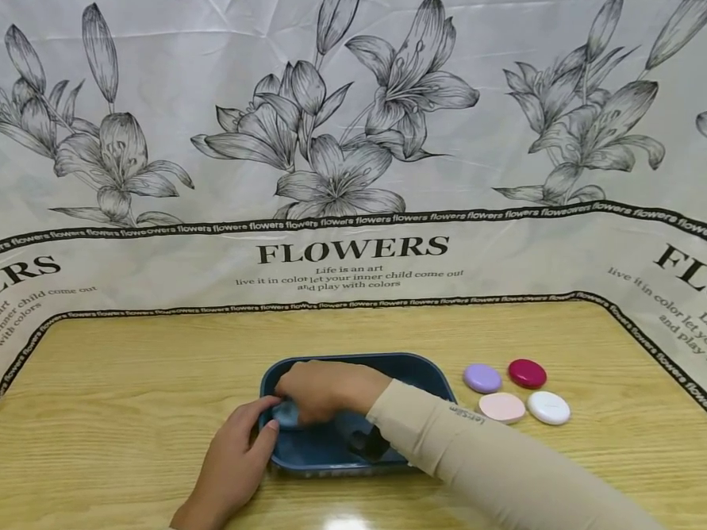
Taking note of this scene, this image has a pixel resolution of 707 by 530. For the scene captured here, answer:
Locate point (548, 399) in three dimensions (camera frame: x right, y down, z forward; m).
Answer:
(0.261, 0.204, 0.573)

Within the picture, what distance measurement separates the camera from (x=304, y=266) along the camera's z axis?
620 mm

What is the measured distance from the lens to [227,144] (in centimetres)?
45.8

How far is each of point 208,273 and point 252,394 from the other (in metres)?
0.221

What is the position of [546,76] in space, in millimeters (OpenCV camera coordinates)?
(210, -233, 471)

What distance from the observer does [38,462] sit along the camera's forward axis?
0.436 metres

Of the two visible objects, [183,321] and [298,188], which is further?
[183,321]

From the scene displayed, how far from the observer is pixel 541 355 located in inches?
25.85

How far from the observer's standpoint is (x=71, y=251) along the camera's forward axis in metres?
0.538

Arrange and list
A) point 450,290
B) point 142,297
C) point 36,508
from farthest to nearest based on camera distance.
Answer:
point 450,290, point 142,297, point 36,508

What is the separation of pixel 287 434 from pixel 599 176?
1.908ft

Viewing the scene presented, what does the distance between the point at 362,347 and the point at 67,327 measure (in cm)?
52.7

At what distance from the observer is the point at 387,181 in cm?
54.1

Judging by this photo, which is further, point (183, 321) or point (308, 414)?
point (183, 321)

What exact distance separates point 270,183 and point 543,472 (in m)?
0.438

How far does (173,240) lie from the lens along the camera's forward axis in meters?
0.550

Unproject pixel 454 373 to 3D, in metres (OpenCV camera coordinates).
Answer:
(0.149, 0.184, 0.615)

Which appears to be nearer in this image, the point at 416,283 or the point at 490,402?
the point at 490,402

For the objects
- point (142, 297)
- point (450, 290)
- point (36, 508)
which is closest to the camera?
point (36, 508)

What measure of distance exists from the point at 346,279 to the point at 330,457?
0.996 ft

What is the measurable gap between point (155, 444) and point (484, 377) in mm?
480

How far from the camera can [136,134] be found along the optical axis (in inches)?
16.99

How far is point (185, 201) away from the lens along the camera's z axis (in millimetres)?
500
